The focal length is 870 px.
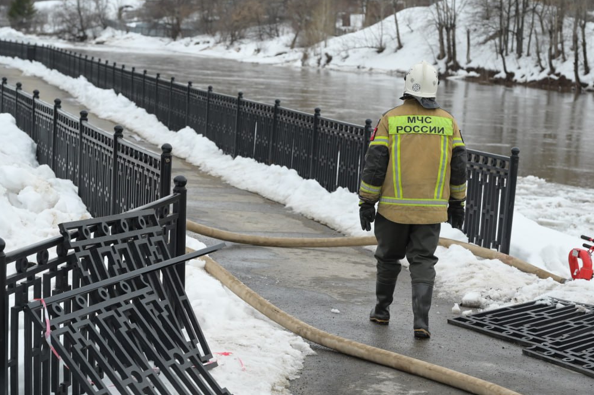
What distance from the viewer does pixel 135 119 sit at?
73.7ft

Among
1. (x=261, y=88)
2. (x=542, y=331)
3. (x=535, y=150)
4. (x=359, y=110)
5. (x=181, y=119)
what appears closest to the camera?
(x=542, y=331)

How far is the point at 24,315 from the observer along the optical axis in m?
4.54

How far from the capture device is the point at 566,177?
64.8 feet

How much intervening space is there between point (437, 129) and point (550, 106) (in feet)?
121

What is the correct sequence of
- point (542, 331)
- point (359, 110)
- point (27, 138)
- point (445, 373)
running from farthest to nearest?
point (359, 110) → point (27, 138) → point (542, 331) → point (445, 373)

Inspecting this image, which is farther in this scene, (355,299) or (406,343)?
(355,299)

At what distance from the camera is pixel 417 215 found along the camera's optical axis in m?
6.58

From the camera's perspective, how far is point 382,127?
6.55 meters

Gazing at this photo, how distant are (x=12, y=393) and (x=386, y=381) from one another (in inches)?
96.3

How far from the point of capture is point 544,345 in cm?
661

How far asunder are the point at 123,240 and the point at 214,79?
1683 inches

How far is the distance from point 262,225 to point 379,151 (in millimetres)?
4982

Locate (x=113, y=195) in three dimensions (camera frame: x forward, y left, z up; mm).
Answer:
(9670, 2007, 23)

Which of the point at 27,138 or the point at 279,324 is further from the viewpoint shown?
the point at 27,138

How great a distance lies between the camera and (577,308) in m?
7.52

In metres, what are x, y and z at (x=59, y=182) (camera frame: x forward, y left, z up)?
(11.40, 3.06, 0.19)

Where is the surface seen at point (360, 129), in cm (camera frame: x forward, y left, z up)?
(1210, -88, 95)

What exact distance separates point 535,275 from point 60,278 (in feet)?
17.3

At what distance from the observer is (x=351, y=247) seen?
10.2 m

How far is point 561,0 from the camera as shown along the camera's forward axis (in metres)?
58.2

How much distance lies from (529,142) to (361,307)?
1970cm

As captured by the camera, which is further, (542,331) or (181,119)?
(181,119)
